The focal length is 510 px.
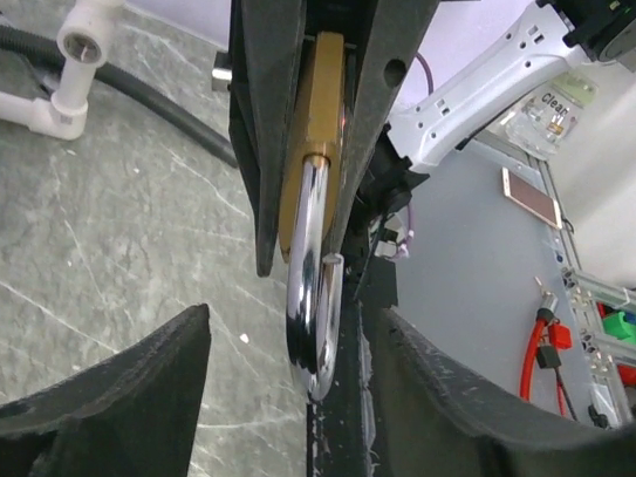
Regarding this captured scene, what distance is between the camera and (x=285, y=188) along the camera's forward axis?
0.542 feet

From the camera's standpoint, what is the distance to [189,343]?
0.360 ft

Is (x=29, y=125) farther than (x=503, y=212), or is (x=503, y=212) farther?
(x=503, y=212)

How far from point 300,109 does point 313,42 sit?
0.101 feet

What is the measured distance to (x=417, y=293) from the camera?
68.1cm

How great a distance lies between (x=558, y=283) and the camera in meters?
0.87

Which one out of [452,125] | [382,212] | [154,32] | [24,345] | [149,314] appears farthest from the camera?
[154,32]

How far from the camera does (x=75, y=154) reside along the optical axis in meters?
0.53

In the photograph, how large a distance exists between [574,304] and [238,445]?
0.66 metres

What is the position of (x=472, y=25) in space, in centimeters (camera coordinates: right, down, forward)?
(23.5, -32.5, 77.3)

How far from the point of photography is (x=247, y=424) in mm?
478

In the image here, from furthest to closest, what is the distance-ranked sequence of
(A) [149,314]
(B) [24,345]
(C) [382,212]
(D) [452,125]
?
(C) [382,212] > (D) [452,125] > (A) [149,314] > (B) [24,345]

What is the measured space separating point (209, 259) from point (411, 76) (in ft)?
1.67

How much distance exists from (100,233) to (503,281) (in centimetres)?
59.0

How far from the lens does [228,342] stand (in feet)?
1.67

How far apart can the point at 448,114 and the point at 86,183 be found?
376mm

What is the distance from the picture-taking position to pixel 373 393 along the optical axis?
54.8cm

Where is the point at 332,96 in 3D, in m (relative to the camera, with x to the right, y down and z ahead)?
(0.005, -0.047, 0.170)

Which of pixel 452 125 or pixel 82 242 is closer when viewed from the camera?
pixel 82 242

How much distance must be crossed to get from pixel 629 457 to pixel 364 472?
53.0 cm

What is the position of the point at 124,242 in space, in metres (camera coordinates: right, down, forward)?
(-0.194, 0.004, 0.506)

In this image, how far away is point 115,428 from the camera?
2.72 inches

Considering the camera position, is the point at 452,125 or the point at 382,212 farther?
the point at 382,212
